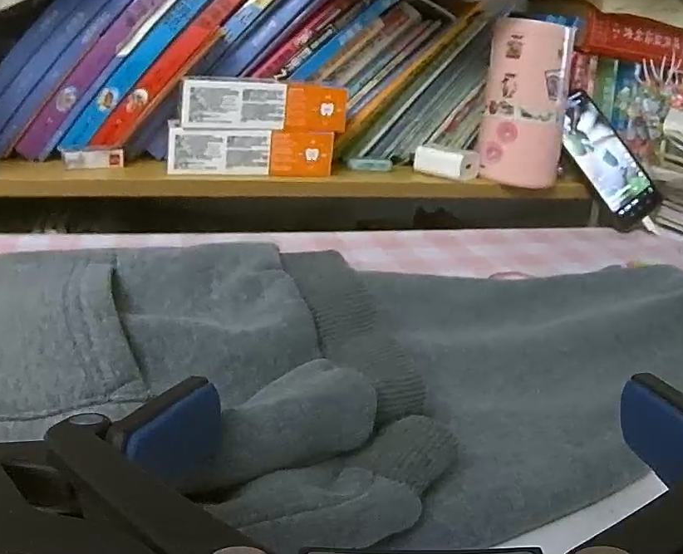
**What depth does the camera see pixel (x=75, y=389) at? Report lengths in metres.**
0.165

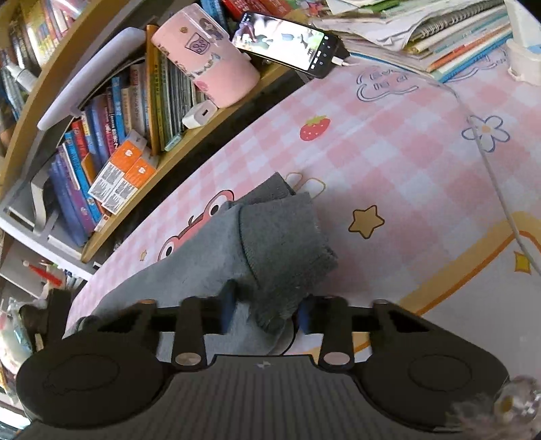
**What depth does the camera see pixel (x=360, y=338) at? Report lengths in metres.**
0.120

